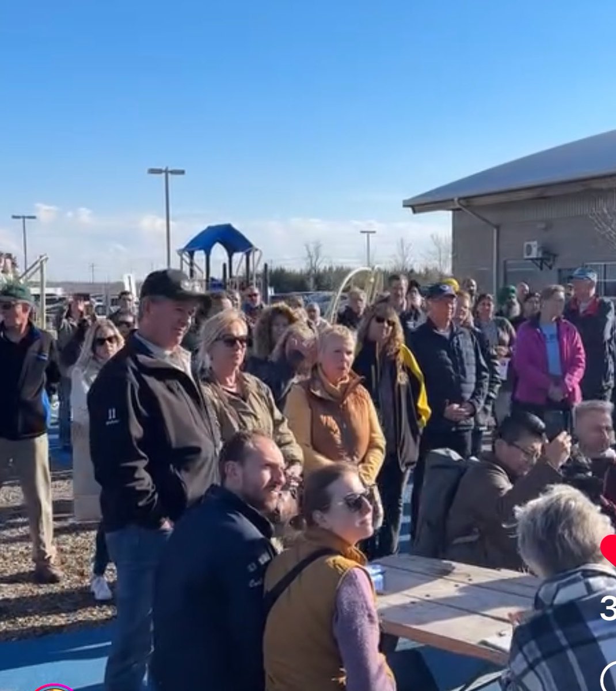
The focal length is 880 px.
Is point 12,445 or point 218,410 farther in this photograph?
point 12,445

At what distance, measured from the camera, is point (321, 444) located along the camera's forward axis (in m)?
4.75

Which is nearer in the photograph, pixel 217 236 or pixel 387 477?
pixel 387 477

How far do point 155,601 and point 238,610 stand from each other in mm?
288

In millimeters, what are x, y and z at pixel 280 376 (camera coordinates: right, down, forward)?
(-187, 210, 5891)

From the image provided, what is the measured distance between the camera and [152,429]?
3.21 metres

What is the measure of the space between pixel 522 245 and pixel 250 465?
21646 millimetres

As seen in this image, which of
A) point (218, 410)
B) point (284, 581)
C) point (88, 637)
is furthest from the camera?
point (88, 637)

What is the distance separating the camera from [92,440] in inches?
125

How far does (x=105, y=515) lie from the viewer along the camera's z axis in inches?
128

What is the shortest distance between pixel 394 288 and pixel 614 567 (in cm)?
633

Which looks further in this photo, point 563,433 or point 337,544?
point 563,433

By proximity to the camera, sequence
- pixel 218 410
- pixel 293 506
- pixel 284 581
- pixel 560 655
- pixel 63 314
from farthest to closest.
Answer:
pixel 63 314
pixel 218 410
pixel 293 506
pixel 284 581
pixel 560 655

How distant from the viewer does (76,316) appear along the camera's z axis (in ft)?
34.4

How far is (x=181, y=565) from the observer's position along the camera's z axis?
2.59m

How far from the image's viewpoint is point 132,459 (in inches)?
123

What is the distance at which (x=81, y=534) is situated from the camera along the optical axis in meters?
6.73

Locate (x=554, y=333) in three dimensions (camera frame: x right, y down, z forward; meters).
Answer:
(1.94, -0.09, 6.94)

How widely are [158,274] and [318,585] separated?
1.44 meters

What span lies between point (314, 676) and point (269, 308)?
13.6 ft

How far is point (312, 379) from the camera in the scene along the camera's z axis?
4816 mm

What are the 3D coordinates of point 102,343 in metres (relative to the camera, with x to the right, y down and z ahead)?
(-1.41, -0.01, 6.04)

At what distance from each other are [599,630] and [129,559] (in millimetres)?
1818
